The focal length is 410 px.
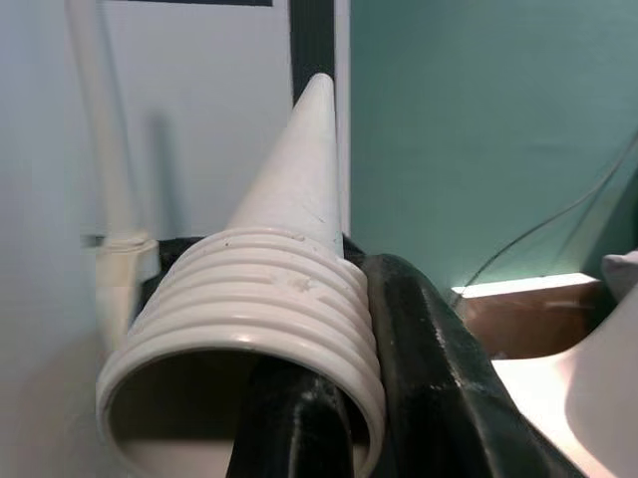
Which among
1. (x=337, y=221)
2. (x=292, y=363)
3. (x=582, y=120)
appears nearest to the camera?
(x=292, y=363)

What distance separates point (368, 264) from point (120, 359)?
4.9 cm

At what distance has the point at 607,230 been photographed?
0.881 meters

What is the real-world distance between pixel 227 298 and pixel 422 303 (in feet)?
0.103

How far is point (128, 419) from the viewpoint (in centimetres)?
6.6

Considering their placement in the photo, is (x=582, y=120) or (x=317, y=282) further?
(x=582, y=120)

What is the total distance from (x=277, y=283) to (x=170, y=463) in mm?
38

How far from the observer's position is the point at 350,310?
67 millimetres

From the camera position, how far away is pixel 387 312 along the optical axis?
6.6 centimetres

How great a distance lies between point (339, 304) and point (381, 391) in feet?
0.049

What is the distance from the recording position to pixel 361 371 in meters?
0.060

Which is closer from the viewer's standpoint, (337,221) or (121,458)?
(121,458)

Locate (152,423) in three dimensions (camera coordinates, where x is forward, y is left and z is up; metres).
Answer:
(0.069, 0.029, -0.033)

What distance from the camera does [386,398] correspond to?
0.061 m

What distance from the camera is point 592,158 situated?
850 mm

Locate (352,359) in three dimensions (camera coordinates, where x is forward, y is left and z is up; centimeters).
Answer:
(6.0, -0.5, -1.9)

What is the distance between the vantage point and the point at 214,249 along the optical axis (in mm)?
72

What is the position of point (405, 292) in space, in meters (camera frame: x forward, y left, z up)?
(0.069, -0.015, -0.010)

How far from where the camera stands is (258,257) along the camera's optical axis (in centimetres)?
6.7

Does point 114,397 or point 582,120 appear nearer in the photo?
point 114,397

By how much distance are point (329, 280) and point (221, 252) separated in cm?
2.0

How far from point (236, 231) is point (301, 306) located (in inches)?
0.88

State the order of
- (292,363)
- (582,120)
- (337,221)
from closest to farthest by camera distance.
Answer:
(292,363) < (337,221) < (582,120)
